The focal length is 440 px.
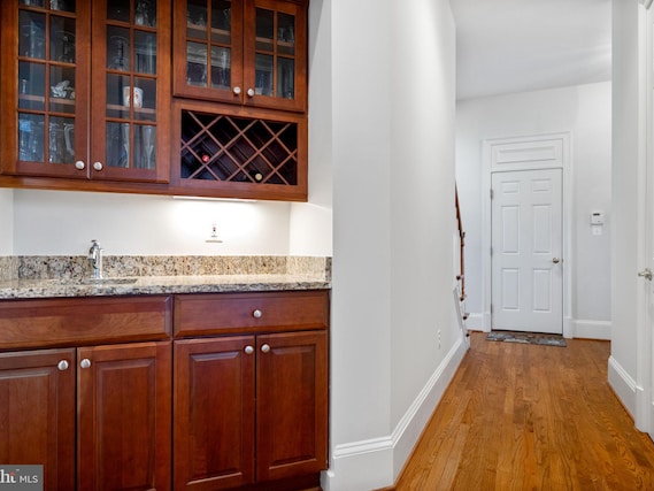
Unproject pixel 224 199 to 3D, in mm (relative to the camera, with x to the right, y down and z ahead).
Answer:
(-531, -239, 2292)

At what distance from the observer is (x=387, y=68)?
207 cm

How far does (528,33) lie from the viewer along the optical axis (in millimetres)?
4034

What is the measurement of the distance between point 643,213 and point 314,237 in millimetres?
1976

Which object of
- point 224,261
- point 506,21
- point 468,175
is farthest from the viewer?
point 468,175

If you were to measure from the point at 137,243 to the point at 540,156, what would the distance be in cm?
486

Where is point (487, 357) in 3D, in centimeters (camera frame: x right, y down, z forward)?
(157, 109, 429)

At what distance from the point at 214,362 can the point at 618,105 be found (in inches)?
130

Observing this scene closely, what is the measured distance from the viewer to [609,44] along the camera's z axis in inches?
166

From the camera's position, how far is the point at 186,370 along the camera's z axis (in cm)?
172

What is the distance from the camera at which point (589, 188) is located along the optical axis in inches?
203

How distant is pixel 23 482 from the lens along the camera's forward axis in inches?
60.1

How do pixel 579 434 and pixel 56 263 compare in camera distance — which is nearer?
pixel 56 263

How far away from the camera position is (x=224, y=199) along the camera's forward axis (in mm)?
2292

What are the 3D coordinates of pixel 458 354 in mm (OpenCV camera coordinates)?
(1181, 984, 3956)

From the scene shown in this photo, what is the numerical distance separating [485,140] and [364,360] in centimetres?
447

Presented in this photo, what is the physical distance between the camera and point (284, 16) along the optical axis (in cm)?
214

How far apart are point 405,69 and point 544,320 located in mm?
4143

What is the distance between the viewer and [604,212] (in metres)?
5.10

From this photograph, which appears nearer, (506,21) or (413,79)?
(413,79)

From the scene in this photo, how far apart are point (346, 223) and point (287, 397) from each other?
0.78 metres

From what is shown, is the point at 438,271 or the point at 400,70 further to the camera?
the point at 438,271

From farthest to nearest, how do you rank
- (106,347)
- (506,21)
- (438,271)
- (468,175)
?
(468,175) → (506,21) → (438,271) → (106,347)
